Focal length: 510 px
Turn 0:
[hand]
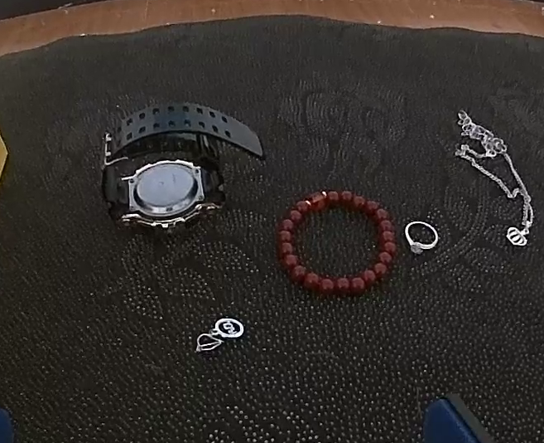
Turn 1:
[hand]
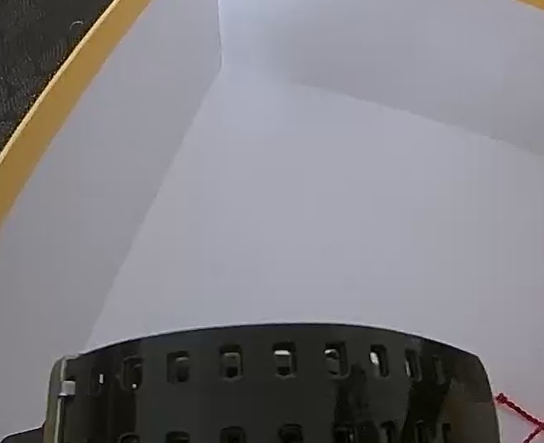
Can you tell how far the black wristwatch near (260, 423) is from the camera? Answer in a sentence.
The black wristwatch near (260, 423) sits about 6.6 cm away.
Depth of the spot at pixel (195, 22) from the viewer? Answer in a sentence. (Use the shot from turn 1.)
It's roughly 21.9 cm from the lens.
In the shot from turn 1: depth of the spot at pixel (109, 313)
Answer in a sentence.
The spot at pixel (109, 313) sits about 20.0 cm away.
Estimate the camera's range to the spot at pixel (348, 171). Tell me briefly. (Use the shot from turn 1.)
About 24.7 cm.
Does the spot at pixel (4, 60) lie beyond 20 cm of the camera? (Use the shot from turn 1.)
Yes.
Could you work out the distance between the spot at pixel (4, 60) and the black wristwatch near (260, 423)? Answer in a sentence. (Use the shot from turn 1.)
It's about 30.8 cm.
